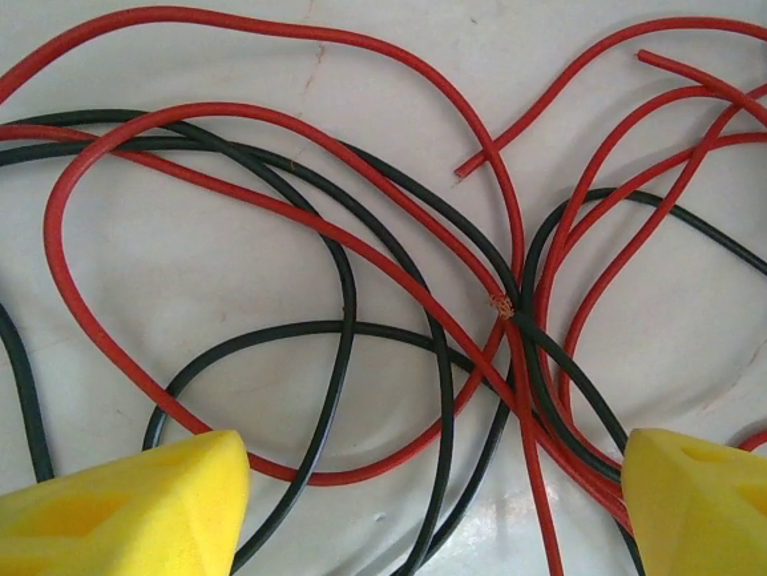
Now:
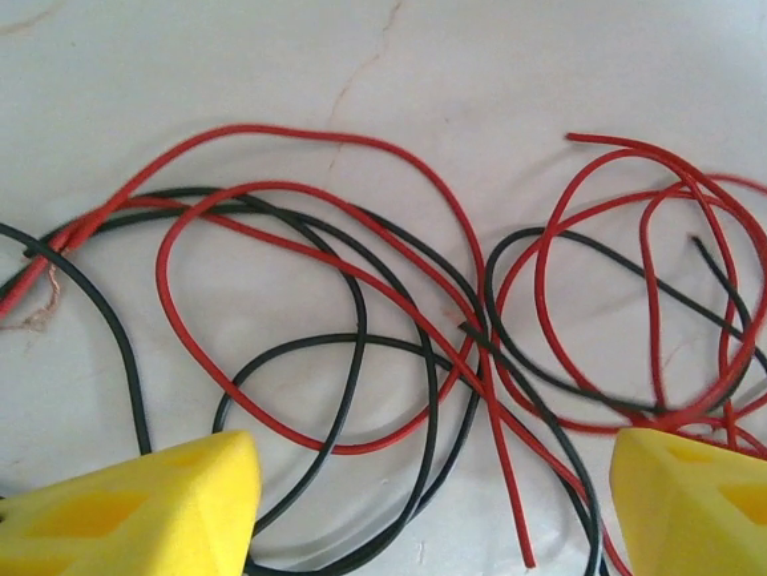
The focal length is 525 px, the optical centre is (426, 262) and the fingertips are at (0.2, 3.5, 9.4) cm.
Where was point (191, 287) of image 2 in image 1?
[104, 255]
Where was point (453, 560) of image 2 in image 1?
out of view
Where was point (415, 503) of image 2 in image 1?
[426, 542]
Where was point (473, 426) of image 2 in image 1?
[500, 446]
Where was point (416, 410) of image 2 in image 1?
[425, 424]
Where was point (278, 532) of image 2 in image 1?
out of view
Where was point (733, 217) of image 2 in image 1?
out of view
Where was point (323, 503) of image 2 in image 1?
[301, 545]
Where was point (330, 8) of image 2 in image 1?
out of view
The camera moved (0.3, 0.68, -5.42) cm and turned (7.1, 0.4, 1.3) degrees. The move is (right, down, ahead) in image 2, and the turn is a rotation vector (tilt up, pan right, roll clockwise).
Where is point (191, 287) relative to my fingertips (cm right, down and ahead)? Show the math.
Same point in image 1: (104, 255)
Lens distortion: small
Corrected for the turn = (104, 255) rotated by (-7.1, -0.4, -1.3) degrees = (97, 328)
Disparity in x = 97 - 191 = -94 px
Pixels from centre = 97 - 426 = -329 px
Depth = (focal length × move right - pixels from centre × move ahead) / disparity = (525 × 0.3 - (-329) × (-5.42)) / (-94) = (157.5 - 1783.18) / (-94) = -1625.68 / (-94) = 17.3 cm
Right of the camera = (x - centre x) × depth / focal length = (191 - 426) × 17.3 / 525 = -7.7 cm
Down from the camera = (y - centre y) × depth / focal length = (287 - 262) × 17.3 / 525 = 0.8 cm
Offset = (right, down, depth) - fingertips = (-7.7, 0.8, 17.3) - (0.2, 3.5, 9.4) = (-7.9, -2.7, 7.9) cm
Between the fingers? no
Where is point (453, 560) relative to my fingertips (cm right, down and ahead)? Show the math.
Same point in image 1: out of view, so can't triangulate
Depth ≈ 17.9 cm
Right of the camera ≈ 1.0 cm
Down from the camera ≈ 10.3 cm
Offset = (right, down, depth) - fingertips = (1.0, 10.3, 17.9) - (0.2, 3.5, 9.4) = (0.8, 6.8, 8.5) cm
Between the fingers? no
